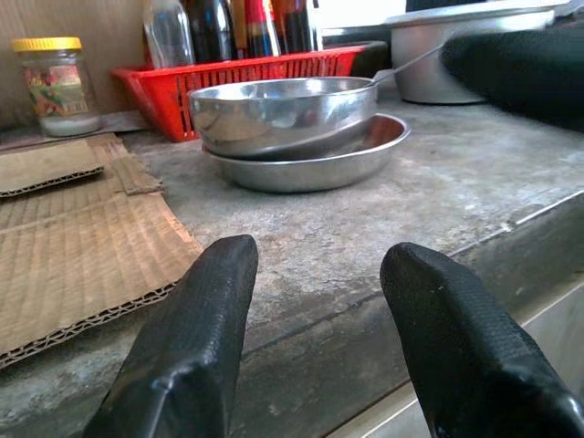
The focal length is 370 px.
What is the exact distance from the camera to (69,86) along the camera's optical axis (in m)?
0.461

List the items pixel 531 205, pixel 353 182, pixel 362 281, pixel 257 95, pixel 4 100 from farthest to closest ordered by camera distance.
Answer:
pixel 4 100 → pixel 257 95 → pixel 353 182 → pixel 531 205 → pixel 362 281

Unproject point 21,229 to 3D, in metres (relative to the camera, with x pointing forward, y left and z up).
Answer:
(0.231, 0.171, -0.006)

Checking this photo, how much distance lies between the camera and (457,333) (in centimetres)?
6.4

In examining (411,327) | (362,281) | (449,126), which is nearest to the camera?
(411,327)

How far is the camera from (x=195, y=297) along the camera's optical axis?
6.9 cm

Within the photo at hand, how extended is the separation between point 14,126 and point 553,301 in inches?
26.21

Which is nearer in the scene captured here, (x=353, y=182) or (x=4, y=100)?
(x=353, y=182)

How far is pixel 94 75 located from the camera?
54.6 cm

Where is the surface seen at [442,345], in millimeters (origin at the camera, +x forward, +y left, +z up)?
(69, -27, -24)

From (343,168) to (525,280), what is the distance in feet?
0.450

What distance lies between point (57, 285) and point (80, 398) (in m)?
0.067

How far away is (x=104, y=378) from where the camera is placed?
0.416ft

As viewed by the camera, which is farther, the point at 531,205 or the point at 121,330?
the point at 531,205

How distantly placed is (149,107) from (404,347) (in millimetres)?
418

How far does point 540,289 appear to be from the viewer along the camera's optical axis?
0.256m

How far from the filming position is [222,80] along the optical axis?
1.385 feet

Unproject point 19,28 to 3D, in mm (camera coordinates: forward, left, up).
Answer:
(487, 362, 250)

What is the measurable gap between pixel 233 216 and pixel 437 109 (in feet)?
1.244

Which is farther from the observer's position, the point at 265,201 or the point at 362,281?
the point at 265,201

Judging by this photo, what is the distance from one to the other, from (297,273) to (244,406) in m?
0.061

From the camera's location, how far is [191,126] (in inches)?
17.14

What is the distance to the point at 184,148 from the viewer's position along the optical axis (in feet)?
1.352
